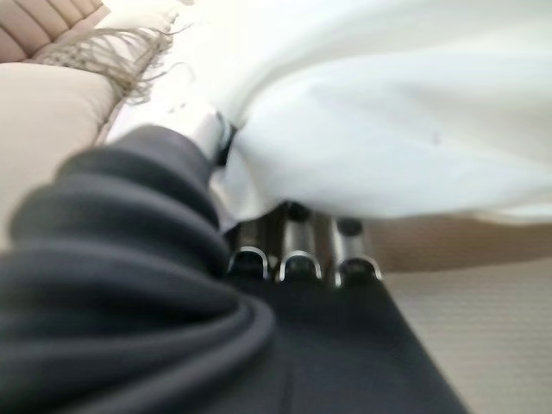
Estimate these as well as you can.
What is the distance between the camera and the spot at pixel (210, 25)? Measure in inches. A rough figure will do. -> 28 inches
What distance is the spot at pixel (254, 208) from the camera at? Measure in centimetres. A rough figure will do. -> 11 centimetres
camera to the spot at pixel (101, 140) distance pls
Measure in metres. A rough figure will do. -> 0.53 metres
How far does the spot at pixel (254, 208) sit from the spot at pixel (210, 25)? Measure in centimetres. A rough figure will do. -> 78 centimetres
